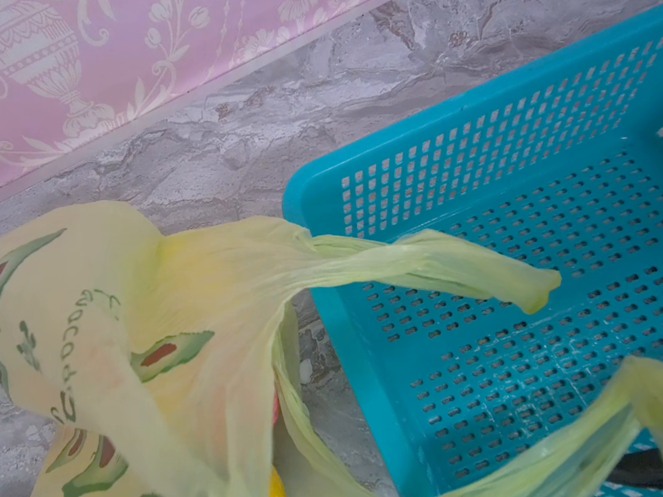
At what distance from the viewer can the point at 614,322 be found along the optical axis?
36.7 centimetres

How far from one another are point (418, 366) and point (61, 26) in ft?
1.423

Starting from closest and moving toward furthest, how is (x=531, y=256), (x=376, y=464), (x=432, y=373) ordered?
(x=376, y=464), (x=432, y=373), (x=531, y=256)

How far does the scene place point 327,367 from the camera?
35.0 centimetres

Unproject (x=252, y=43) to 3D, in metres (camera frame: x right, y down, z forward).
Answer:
(-0.098, -0.231, 0.487)

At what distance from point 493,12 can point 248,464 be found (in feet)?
1.753

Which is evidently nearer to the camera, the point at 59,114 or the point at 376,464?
the point at 376,464

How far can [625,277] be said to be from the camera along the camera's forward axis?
38.2 cm

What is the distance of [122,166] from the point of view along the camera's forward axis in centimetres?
42.4

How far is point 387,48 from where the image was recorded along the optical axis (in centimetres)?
48.7

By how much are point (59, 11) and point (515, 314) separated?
47.0cm

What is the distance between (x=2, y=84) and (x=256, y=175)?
0.275 meters

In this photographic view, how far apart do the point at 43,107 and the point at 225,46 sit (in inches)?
8.58

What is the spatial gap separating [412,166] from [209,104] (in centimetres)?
25.4

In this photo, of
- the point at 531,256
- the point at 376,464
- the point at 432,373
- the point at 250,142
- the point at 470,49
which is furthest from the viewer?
the point at 470,49

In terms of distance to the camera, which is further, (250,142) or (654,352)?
(250,142)

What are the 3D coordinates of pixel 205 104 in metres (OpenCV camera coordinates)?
(-0.149, -0.157, 0.456)

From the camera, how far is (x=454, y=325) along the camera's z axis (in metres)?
0.367

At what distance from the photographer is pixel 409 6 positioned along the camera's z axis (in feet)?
1.678

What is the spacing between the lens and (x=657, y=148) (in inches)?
16.58

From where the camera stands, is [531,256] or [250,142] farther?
[250,142]

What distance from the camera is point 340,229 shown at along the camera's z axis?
350 mm

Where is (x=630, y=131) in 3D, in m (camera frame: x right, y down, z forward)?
(0.246, -0.093, 0.426)
